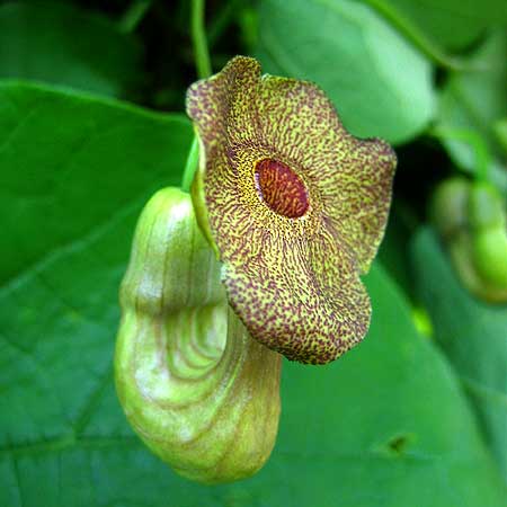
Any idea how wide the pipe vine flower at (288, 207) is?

The breadth of the pipe vine flower at (288, 207) is about 0.02 m.

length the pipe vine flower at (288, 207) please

The maximum extent of the pipe vine flower at (288, 207) is roughly 0.03 m.

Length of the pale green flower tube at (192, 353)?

The real-world length of the pale green flower tube at (192, 353) comes to approximately 0.03 m.

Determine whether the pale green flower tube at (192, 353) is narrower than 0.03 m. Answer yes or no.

yes

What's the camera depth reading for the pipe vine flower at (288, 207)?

The image puts the pipe vine flower at (288, 207) at a depth of 0.12 m.

